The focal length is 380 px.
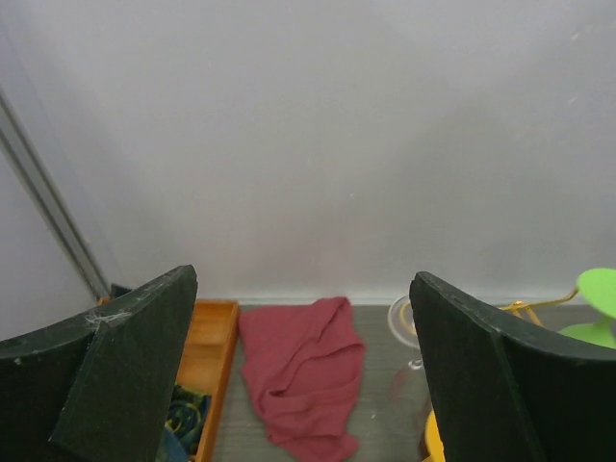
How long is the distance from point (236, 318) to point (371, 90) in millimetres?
427

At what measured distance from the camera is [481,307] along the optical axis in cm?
10.2

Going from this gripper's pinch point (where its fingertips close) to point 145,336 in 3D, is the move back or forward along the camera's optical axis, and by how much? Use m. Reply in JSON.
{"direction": "back", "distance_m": 0.046}

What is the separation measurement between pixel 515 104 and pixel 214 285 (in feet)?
1.923

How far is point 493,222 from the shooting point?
0.619 meters

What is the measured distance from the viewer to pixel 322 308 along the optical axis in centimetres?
67.9

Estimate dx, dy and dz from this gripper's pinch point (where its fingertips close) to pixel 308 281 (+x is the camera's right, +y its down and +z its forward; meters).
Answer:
(0.003, 0.076, 0.572)

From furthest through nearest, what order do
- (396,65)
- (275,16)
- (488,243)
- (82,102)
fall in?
(488,243)
(82,102)
(396,65)
(275,16)

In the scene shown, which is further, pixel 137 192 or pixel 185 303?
pixel 137 192

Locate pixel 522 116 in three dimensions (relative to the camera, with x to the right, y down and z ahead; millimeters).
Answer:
(289, -157, 505)

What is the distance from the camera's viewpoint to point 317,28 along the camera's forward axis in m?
0.448

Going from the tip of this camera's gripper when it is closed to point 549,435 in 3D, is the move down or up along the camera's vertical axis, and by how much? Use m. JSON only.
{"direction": "down", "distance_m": 0.020}

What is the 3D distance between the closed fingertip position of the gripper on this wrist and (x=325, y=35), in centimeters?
39.7

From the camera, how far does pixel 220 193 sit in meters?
0.602

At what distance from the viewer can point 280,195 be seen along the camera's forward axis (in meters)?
0.600

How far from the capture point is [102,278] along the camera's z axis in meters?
0.730

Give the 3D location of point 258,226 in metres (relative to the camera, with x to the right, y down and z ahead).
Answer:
(-0.084, -0.011, 0.641)

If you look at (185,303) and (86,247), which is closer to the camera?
(185,303)

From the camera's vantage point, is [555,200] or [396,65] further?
[555,200]

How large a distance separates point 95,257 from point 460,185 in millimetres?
653

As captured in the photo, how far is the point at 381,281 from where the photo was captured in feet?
2.348

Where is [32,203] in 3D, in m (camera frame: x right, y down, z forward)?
(-0.431, -0.046, 0.583)

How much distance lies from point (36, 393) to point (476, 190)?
2.002 ft

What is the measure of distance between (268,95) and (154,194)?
252 mm

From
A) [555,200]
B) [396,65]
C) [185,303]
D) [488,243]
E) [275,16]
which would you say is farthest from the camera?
[488,243]

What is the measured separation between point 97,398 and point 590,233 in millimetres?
754

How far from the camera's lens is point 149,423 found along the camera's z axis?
0.107 metres
